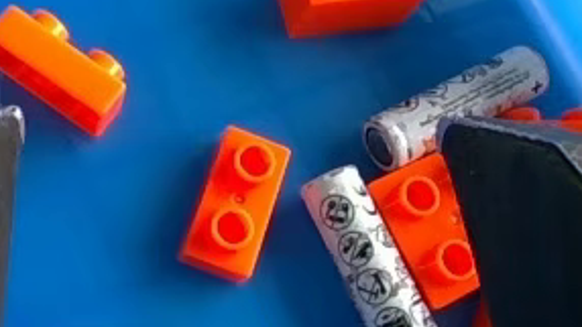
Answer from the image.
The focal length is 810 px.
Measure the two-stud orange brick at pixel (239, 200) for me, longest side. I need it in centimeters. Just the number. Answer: 2.9
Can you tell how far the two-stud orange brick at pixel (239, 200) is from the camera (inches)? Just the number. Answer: 6.5
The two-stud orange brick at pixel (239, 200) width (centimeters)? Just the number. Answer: 1.5
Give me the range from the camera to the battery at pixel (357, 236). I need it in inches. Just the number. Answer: 6.5
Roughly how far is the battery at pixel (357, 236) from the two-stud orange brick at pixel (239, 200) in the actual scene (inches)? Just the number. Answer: 1.0
